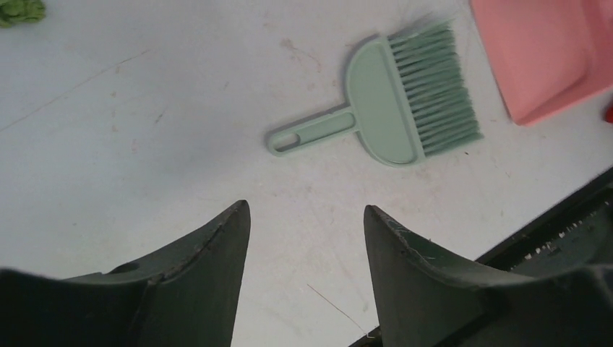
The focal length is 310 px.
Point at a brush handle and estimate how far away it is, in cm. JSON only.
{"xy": [335, 124], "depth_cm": 27.7}
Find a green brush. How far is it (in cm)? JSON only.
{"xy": [409, 112], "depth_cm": 28.7}
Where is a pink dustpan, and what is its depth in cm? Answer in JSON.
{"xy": [546, 36], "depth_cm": 31.8}
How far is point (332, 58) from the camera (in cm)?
27.5
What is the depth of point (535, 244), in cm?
32.5
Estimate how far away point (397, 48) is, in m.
0.28
